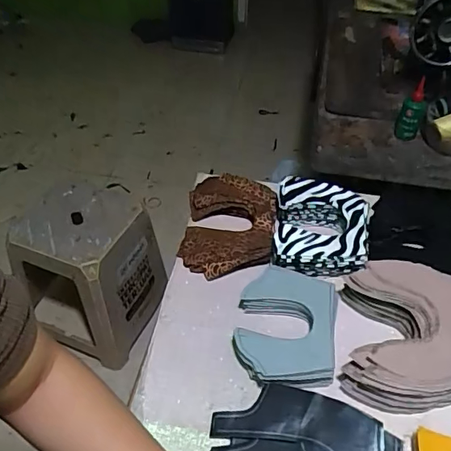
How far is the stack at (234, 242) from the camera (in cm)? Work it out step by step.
Edge pixels: (225, 173), (225, 275)
Physical span ≈ 15.6 cm
Span in the image = 275 - 173 = 102 px
Focal length ≈ 470 px
Distance from the camera = focal length * physical span / span in the image = 470 * 15.6 / 102 = 71.9 cm
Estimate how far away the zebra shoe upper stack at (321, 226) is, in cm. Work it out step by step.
Edge pixels: (319, 180), (319, 276)
Physical span ≈ 14.2 cm
Span in the image = 276 - 180 = 96 px
Distance from the camera = focal length * physical span / span in the image = 470 * 14.2 / 96 = 69.5 cm
